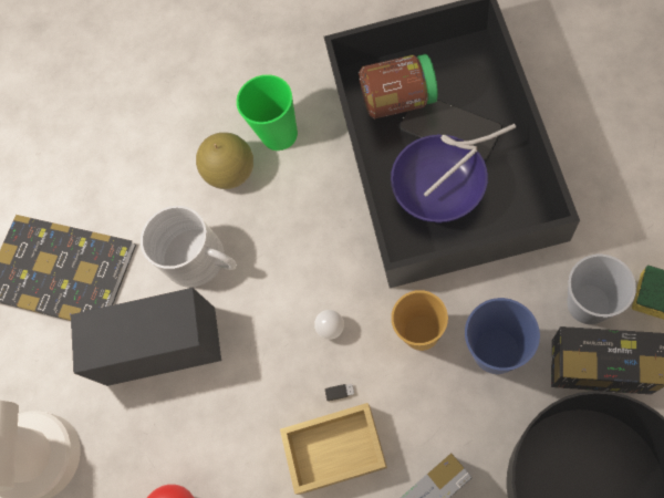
### need distance the book at x=56, y=268 to the phone at x=450, y=125
I need it in m. Round it. Return JSON.
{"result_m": 0.61}

### is the phone at x=450, y=125 closer than 0.72 m to the camera
Return JSON.
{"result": false}

### Estimate how far the bowl at x=428, y=169 lies from point x=145, y=300 in the physical scene. I need it in m. Round it. Return JSON.
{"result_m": 0.43}

### Which sits in front relative to the camera, the bowl at x=428, y=169 or point x=39, y=37? Return JSON.
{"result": "bowl at x=428, y=169"}

### Where along the depth axis is the book at x=56, y=268, counting from the camera in m? Round it. Return JSON.
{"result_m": 1.06}

### How far away does point x=508, y=193 sit from the point where this was shot in m? Round it. Return JSON.
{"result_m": 1.01}

### Report the depth value at point x=639, y=258. I need it in m. Round it. Return JSON.
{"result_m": 0.95}

### depth from camera for point x=641, y=95
I need it in m. Round it. Return JSON.
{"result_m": 1.03}

